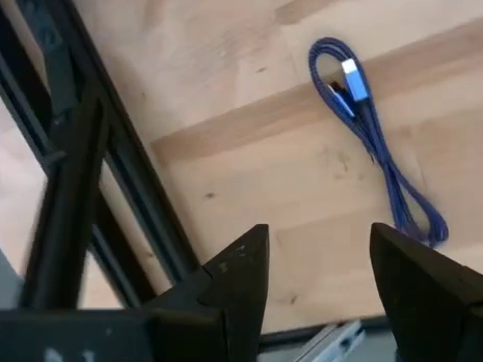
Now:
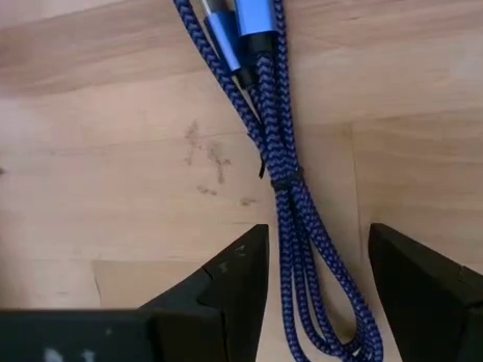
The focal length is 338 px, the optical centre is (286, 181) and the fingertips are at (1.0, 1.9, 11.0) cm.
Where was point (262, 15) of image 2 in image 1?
[362, 90]
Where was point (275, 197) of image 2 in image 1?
[380, 170]
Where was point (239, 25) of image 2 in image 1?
[352, 97]
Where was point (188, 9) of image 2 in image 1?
[324, 92]
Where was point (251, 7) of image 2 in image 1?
[356, 88]
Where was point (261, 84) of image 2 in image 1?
[366, 119]
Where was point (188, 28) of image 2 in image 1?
[325, 101]
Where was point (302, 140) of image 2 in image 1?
[387, 140]
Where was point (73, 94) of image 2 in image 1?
[255, 144]
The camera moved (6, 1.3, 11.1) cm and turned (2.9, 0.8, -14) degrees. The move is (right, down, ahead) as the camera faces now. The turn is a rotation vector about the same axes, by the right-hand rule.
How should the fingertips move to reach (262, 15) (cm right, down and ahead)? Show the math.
In image 1: (362, 90)
Lens distortion: small
Without the rotation = (362, 90) rotated by (-2.9, -0.8, 14) degrees = (374, 128)
Parallax in y = 128 − 15 = 113 px
Pixels from centre = 128 − 181 = -53 px
Depth = (focal length × move down − pixels from centre × move ahead) ÷ parallax = (338 × 1.3 − (-53) × 11.1) ÷ 113 = (439.4 − (-588.3)) ÷ 113 = 1027.7 ÷ 113 = 9.1 cm
Right of the camera = (x − centre x) × depth ÷ focal length = (262 − 286) × 9.1 ÷ 338 = -0.6 cm
Down from the camera = (y − centre y) × depth ÷ focal length = (15 − 181) × 9.1 ÷ 338 = -4.5 cm
Offset = (right, down, depth) − fingertips = (-0.6, -4.5, 9.1) − (1.0, 1.9, 11.0) = (-1.6, -6.4, -1.9) cm
Between the fingers? no
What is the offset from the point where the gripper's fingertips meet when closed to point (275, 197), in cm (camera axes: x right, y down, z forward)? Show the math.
In image 1: (380, 170)
Lens distortion: small
Without the rotation = (380, 170) rotated by (-2.9, -0.8, 14) degrees = (373, 209)
Parallax in x = 373 − 275 = 98 px
Pixels from centre = 373 − 286 = 87 px
Depth = (focal length × move right − pixels from centre × move ahead) ÷ parallax = (338 × 6 − 87 × 11.1) ÷ 98 = (2028 − 965.7) ÷ 98 = 1062.3 ÷ 98 = 10.8 cm
Right of the camera = (x − centre x) × depth ÷ focal length = (275 − 286) × 10.8 ÷ 338 = -0.4 cm
Down from the camera = (y − centre y) × depth ÷ focal length = (197 − 181) × 10.8 ÷ 338 = 0.5 cm
Offset = (right, down, depth) − fingertips = (-0.4, 0.5, 10.8) − (1.0, 1.9, 11.0) = (-1.4, -1.4, -0.2) cm
Between the fingers? maybe
